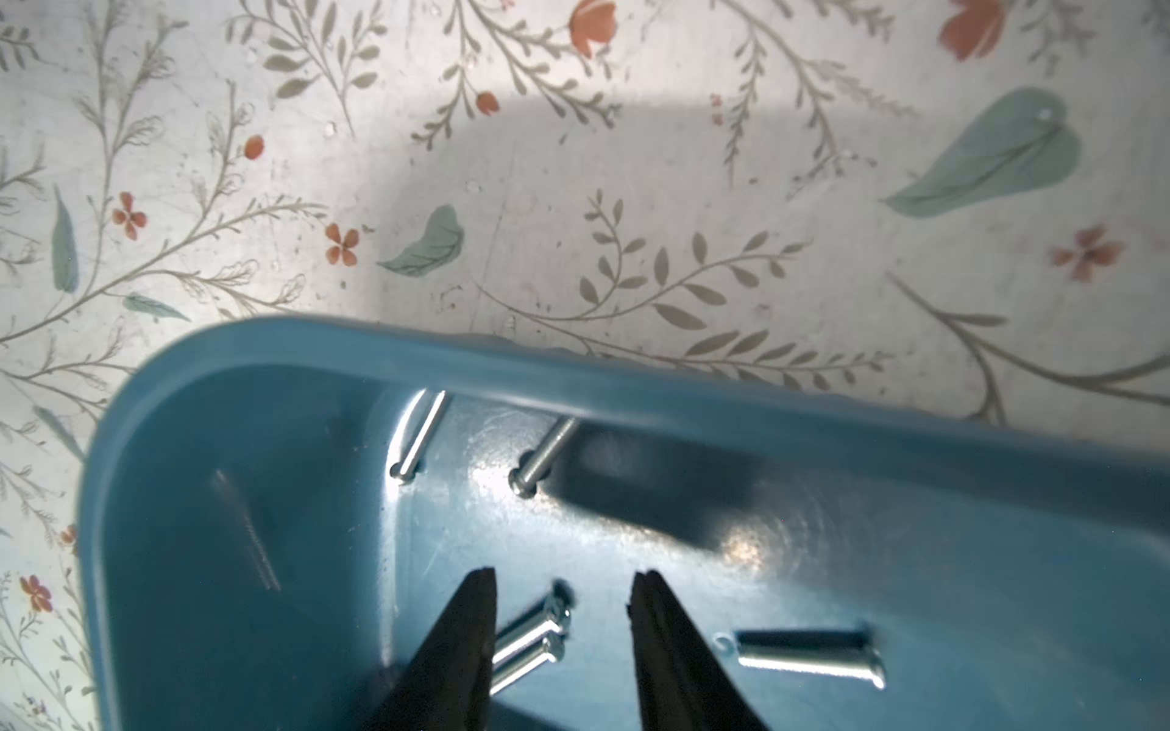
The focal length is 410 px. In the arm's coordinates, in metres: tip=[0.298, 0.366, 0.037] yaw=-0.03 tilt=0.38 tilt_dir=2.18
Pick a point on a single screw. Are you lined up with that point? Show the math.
Single screw: at (808, 653)
Where the gripper would land: (591, 536)
Gap right in the image ≈ 0.058 m
Gap up in the image ≈ -0.023 m
Image right, in the arm's axes = (cos(yaw), sin(yaw)) = (cos(-0.03), sin(-0.03)) = (1.000, -0.030)
Image up, in the arm's axes = (-sin(yaw), cos(yaw)) = (0.030, 1.000)
Move = gap right × image right + gap up × image up = 0.058 × (1.000, -0.030) + (-0.023) × (0.030, 1.000) = (0.057, -0.025) m
New position = tip + move = (0.298, 0.366) + (0.057, -0.025) = (0.355, 0.341) m
Distance to move = √(0.057² + (-0.025)²) = 0.062 m
Lined up (within 0.02 m)? 0.062 ≥ 0.02, so no
